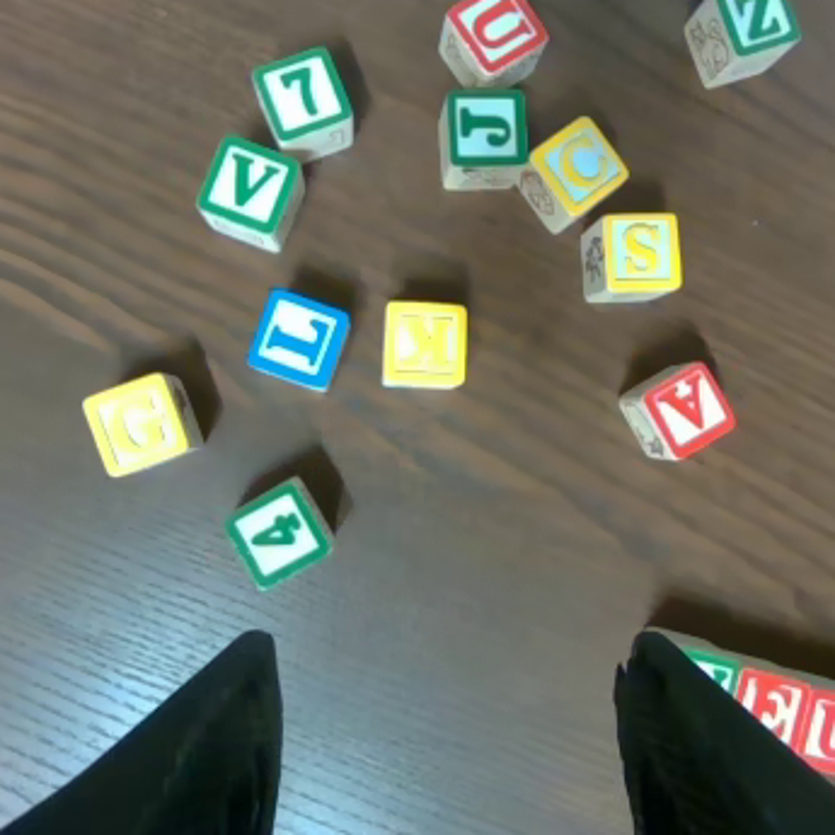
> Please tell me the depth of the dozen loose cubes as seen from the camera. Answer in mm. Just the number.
293
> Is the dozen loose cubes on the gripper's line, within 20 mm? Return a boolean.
False
